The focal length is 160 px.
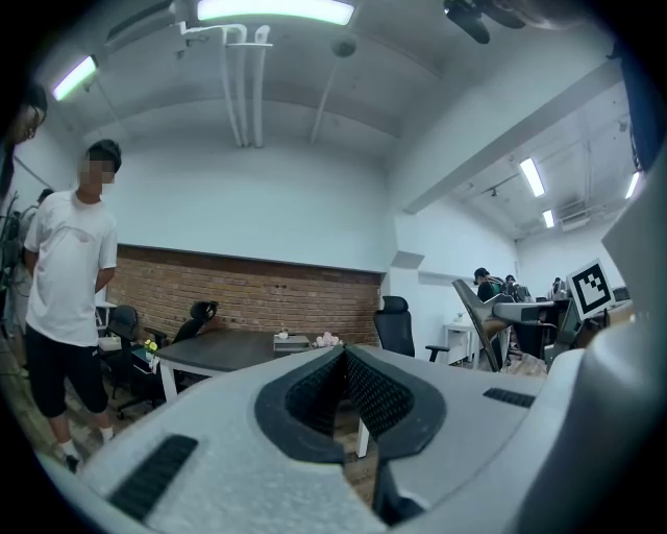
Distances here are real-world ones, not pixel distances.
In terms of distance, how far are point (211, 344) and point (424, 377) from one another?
1164 millimetres

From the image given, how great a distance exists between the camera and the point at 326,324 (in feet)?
4.913

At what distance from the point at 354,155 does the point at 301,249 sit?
1534mm

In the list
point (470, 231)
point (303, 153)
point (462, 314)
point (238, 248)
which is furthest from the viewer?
point (470, 231)

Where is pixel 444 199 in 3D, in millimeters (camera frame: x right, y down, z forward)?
(1866, -1197, 2349)

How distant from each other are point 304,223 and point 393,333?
1328 mm

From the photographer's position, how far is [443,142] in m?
1.067

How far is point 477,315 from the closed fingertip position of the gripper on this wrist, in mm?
252

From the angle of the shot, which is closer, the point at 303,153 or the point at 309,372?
the point at 309,372

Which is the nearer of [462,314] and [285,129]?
[285,129]

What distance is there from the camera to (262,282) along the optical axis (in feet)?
4.534

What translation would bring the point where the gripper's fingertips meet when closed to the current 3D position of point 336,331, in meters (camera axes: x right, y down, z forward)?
(-0.031, 0.583, 1.403)

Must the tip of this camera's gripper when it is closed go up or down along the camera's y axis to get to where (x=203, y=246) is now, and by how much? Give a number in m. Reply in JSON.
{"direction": "up", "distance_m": 0.239}

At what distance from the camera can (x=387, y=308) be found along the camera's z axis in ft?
4.620

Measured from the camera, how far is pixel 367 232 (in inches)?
66.63

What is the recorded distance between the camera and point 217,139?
4.260 ft

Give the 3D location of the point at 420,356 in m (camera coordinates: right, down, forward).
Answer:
(1.058, 1.143, 1.746)

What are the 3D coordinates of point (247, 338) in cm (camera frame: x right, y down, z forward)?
(-68.1, 53.2, 103.1)

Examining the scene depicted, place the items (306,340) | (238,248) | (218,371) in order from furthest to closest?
(238,248) > (306,340) > (218,371)

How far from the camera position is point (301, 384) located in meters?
0.066

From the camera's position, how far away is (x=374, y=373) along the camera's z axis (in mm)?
74

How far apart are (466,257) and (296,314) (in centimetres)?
276.2

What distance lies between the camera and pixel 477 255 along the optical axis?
242.2cm

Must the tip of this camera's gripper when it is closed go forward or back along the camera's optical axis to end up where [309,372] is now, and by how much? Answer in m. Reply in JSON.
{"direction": "back", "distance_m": 0.038}

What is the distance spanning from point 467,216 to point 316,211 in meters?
3.003

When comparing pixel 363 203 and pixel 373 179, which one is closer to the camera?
pixel 363 203

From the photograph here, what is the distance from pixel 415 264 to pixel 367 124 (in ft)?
5.756
